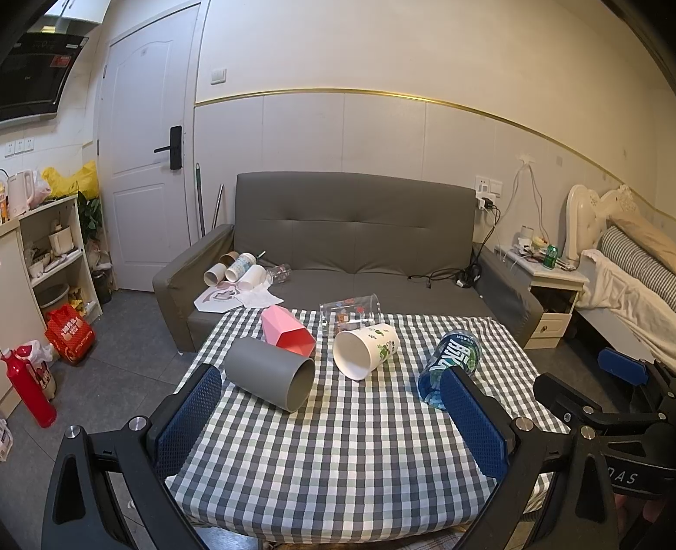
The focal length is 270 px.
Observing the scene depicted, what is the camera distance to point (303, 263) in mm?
1244

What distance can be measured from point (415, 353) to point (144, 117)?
1824 mm

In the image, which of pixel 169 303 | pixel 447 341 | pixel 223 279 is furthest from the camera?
pixel 223 279

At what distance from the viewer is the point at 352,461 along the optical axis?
238 mm

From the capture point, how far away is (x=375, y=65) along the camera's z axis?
1009 millimetres

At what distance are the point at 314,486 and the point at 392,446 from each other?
10.2 cm

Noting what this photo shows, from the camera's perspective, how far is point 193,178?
4.125 feet

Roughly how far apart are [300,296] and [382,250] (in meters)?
0.45

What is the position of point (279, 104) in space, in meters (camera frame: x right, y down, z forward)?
(-0.281, -0.847, 1.109)

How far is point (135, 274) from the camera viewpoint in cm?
150.3

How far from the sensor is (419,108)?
1088 millimetres

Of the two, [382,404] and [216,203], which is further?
[216,203]

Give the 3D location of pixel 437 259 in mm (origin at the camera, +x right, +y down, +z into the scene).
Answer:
(471, -79, 1212)

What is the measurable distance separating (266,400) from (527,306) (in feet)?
2.95

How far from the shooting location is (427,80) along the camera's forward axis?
3.354 ft

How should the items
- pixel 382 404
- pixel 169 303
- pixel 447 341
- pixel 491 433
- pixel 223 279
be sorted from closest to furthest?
pixel 491 433, pixel 382 404, pixel 447 341, pixel 169 303, pixel 223 279

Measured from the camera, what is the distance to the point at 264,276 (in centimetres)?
108.9

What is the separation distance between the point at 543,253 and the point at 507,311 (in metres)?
0.59

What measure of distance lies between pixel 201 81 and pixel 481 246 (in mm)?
1722

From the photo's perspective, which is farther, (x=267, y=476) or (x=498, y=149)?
(x=498, y=149)

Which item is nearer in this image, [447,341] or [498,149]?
[447,341]

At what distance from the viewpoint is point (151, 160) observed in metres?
1.20

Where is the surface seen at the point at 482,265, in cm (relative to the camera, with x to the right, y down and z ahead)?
(67.5, -5.2, 112.3)
